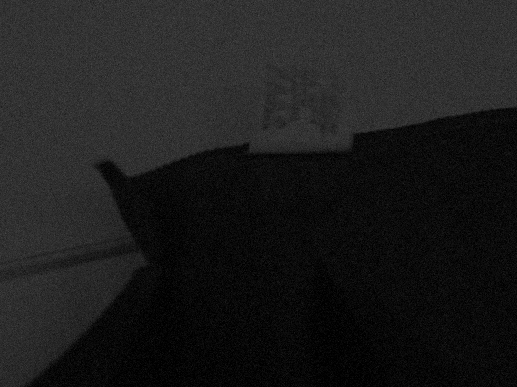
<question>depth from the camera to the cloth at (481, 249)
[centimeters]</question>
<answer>The camera is 17.7 centimetres from the cloth at (481, 249).</answer>
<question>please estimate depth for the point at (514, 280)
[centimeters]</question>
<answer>Depth: 17.2 centimetres.</answer>
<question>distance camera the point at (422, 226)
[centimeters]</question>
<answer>Its depth is about 18.1 centimetres.</answer>
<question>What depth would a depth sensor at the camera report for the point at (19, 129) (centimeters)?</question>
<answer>Somewhere near 19.1 centimetres.</answer>
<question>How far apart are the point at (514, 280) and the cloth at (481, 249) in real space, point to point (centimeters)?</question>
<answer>Somewhere around 1.1 centimetres.</answer>
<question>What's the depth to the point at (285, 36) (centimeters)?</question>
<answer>22.1 centimetres or so.</answer>
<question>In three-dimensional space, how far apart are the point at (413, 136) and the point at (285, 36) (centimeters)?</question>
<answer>Just about 5.8 centimetres.</answer>
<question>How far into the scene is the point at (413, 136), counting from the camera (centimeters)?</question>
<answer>About 19.7 centimetres from the camera.</answer>
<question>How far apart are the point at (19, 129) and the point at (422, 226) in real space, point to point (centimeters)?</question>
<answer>Approximately 12.0 centimetres.</answer>
